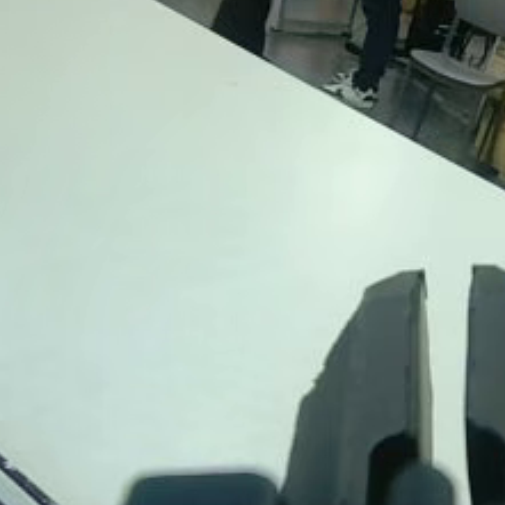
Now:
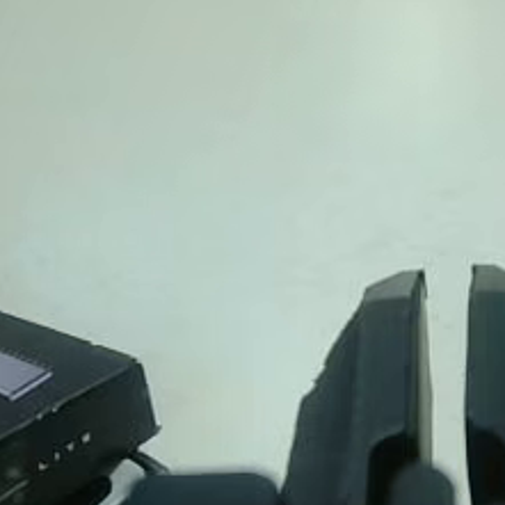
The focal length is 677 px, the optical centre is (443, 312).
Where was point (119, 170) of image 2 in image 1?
[109, 280]
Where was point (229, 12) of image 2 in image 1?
[226, 151]
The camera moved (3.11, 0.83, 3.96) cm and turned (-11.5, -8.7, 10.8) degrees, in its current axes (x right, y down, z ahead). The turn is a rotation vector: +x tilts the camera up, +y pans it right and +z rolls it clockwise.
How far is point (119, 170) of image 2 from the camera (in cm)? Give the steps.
In image 1: (109, 280)
Lens distortion: small
Corrected for the turn = (109, 280) rotated by (11.5, 8.7, -10.8) degrees = (211, 200)
Shift in x = 211 - 119 = 92 px
Pixels from centre = 211 - 443 = -232 px
Depth = (focal length * move right - pixels from centre * move ahead) / shift = (677 * 3.11 - (-232) * 3.96) / 92 = (2105.47 - (-918.72)) / 92 = 3024.19 / 92 = 32.9 cm
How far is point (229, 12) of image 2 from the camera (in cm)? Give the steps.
In image 1: (226, 151)
Lens distortion: small
Corrected for the turn = (226, 151) rotated by (11.5, 8.7, -10.8) degrees = (285, 45)
Shift in x = 285 - 229 = 56 px
Pixels from centre = 285 - 443 = -158 px
Depth = (focal length * move right - pixels from centre * move ahead) / shift = (677 * 3.11 - (-158) * 3.96) / 56 = (2105.47 - (-625.68)) / 56 = 2731.15 / 56 = 48.8 cm
